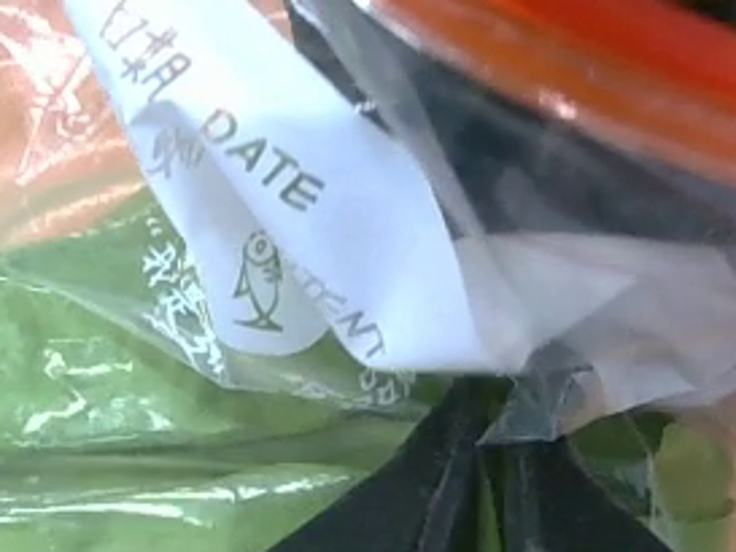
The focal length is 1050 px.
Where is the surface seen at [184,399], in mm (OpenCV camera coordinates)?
(-31, 22, 191)

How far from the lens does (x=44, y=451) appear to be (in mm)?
199

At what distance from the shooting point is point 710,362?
4.31 inches

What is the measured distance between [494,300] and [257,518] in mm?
108

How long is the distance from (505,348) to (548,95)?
3.2cm

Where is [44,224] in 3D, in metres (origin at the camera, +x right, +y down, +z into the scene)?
(-0.058, -0.009, 0.204)

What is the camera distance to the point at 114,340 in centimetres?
19.6

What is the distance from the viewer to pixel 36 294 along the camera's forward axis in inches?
7.95

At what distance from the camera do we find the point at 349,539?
90mm

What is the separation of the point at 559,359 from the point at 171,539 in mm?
113

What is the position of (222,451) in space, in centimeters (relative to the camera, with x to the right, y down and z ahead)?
(-2.5, 3.1, 19.0)

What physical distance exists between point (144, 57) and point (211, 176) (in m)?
0.013

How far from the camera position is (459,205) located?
0.288 ft

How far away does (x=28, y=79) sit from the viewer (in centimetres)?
20.7

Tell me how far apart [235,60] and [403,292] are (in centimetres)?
2.4

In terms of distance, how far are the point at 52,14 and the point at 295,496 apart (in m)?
0.100

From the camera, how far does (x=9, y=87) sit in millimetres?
208

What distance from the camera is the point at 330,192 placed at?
0.295ft
